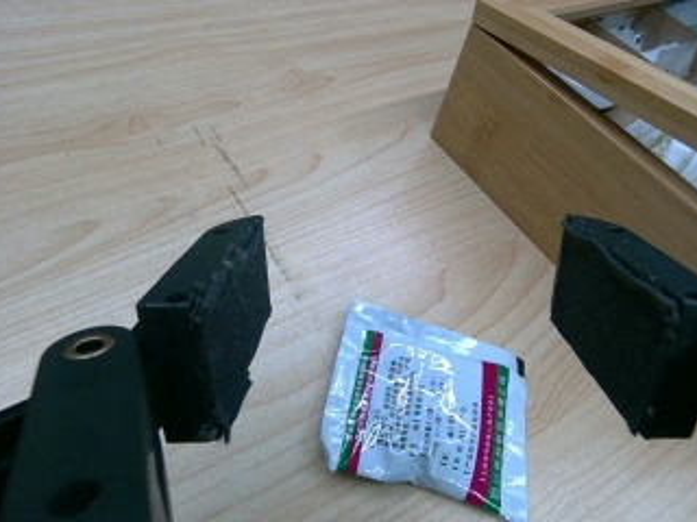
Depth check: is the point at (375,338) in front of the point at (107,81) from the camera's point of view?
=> yep
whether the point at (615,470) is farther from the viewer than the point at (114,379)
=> yep
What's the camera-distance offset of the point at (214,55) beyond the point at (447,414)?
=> ~5.0 in
